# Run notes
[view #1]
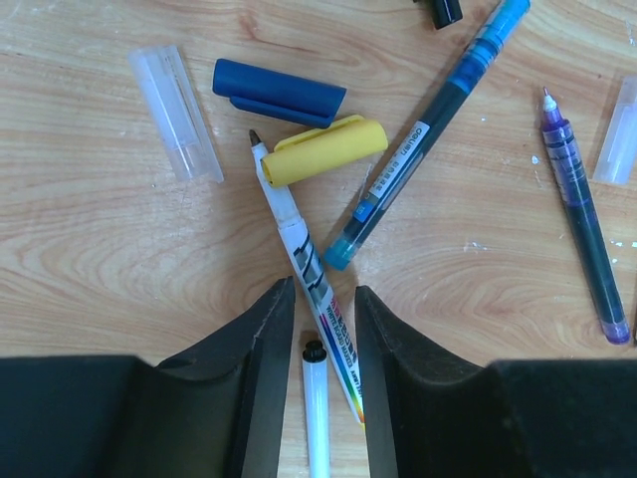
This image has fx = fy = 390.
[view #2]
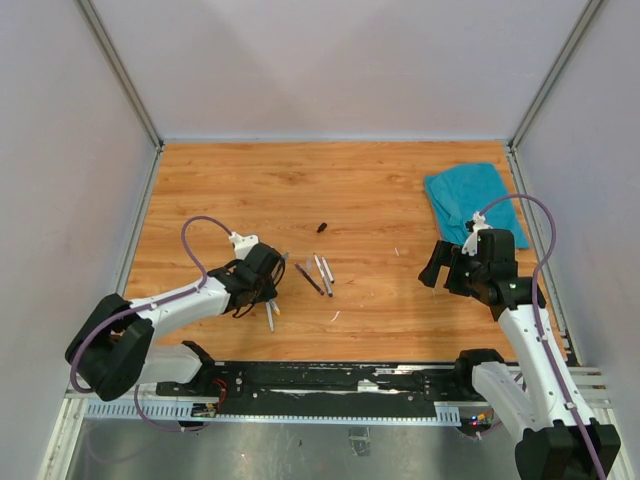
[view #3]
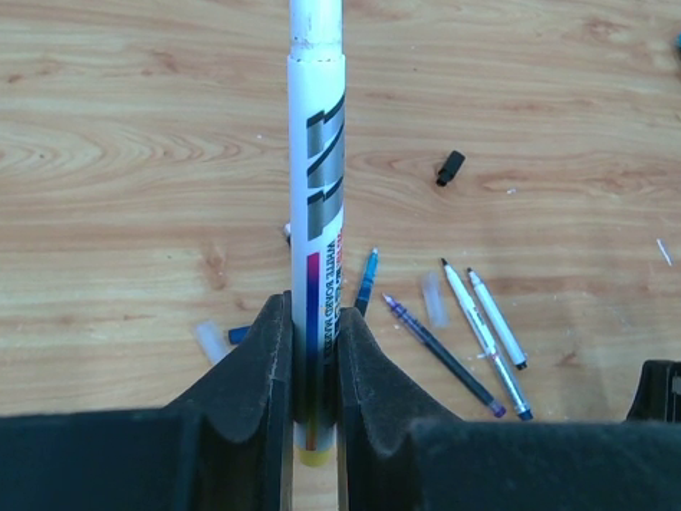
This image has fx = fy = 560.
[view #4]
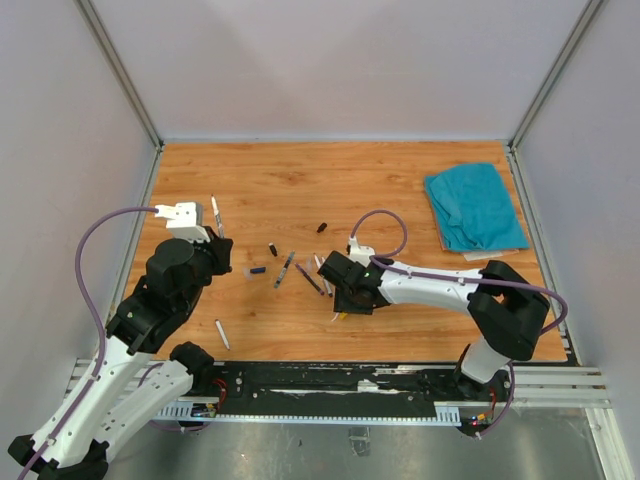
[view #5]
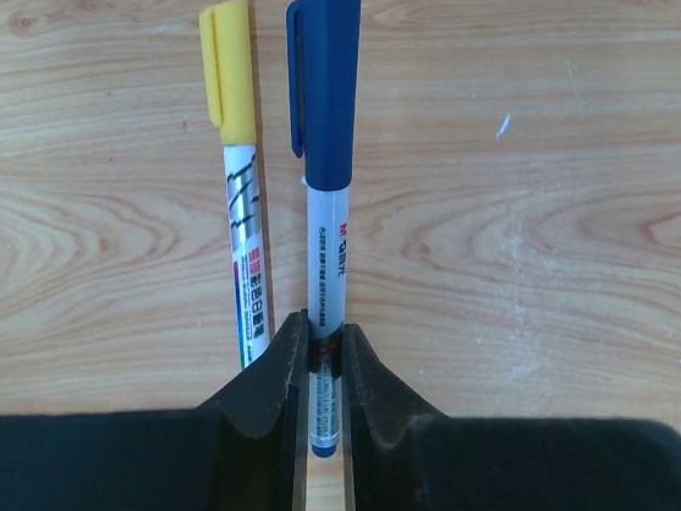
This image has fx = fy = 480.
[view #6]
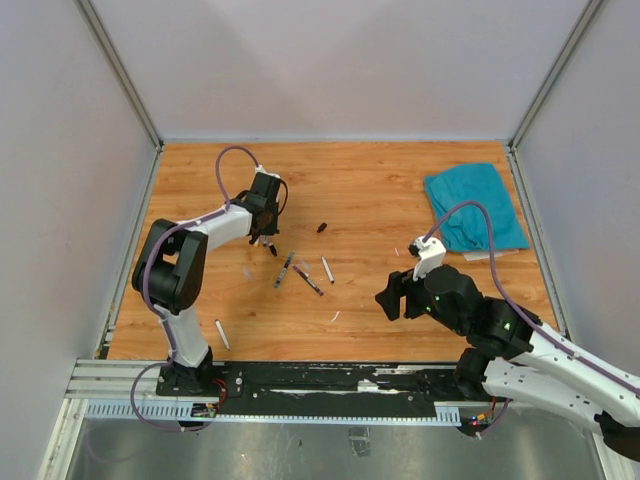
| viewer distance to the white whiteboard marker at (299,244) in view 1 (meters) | 0.137 |
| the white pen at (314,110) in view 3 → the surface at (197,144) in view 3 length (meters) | 0.358 |
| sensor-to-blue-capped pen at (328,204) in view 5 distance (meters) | 0.108 |
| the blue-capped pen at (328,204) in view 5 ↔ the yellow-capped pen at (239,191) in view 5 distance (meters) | 0.050 |
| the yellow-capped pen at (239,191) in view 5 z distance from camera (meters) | 0.148 |
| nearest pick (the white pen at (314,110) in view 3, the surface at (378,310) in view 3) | white pen at (314,110) in view 3 |
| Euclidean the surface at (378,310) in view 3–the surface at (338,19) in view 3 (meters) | 0.344 |
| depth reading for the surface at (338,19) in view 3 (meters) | 0.088 |
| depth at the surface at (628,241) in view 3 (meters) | 0.510 |
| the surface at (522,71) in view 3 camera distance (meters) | 0.550 |
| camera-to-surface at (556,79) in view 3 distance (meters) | 0.559 |
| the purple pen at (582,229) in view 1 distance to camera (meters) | 0.157 |
